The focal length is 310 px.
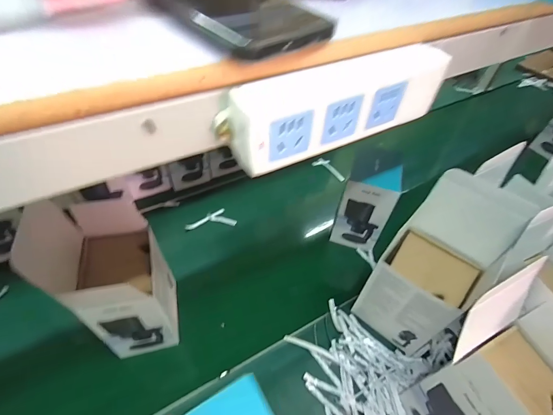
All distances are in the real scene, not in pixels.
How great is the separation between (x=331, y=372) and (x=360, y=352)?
0.076 metres

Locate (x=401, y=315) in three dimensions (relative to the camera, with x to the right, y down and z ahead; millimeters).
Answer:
(242, 209, 595)

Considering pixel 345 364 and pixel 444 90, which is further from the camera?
pixel 444 90

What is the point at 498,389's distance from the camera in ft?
1.220

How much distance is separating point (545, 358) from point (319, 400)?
37.7 cm

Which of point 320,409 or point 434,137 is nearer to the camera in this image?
point 320,409

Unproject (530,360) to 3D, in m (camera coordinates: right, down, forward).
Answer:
(0.381, 0.229, 0.459)

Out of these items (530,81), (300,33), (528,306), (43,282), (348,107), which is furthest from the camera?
(530,81)

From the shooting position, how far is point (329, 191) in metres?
1.224

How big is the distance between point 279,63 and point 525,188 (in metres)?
0.618

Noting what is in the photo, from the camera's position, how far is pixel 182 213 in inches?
36.75

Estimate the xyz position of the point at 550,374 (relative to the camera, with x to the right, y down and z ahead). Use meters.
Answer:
(0.397, 0.242, 0.446)

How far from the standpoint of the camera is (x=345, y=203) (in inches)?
29.30

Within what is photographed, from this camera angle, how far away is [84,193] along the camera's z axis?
2.410 ft

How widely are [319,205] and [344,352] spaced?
27.04 inches

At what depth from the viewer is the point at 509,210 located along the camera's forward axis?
1.562 ft

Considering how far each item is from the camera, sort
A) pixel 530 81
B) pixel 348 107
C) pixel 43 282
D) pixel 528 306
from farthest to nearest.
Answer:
1. pixel 530 81
2. pixel 528 306
3. pixel 43 282
4. pixel 348 107

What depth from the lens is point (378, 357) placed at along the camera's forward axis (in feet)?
2.146

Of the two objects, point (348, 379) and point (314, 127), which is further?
point (348, 379)

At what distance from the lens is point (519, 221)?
0.468 meters

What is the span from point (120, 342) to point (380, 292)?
0.509m

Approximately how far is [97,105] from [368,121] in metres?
0.176

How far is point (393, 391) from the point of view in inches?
23.91
